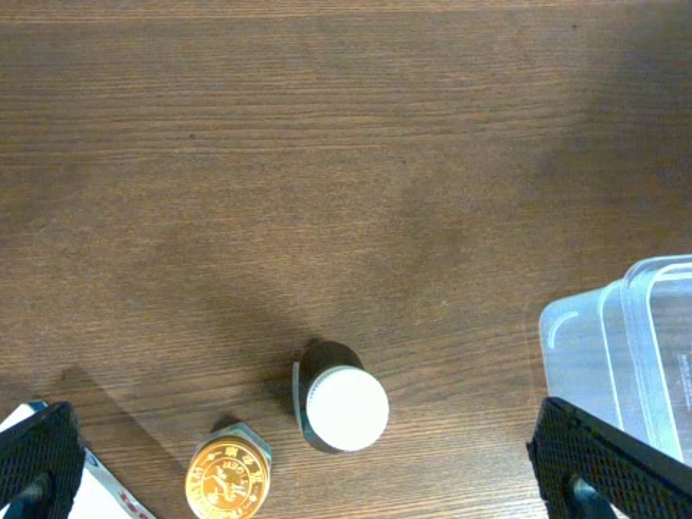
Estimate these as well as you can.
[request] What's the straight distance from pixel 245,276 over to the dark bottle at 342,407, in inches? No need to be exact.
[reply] 5 inches.
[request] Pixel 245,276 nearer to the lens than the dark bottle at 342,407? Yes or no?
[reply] No.
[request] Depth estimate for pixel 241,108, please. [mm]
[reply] 314 millimeters.
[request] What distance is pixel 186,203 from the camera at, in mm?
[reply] 294 millimeters.
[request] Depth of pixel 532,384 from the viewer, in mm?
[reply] 302 millimeters.
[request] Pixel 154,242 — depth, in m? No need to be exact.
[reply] 0.29 meters.
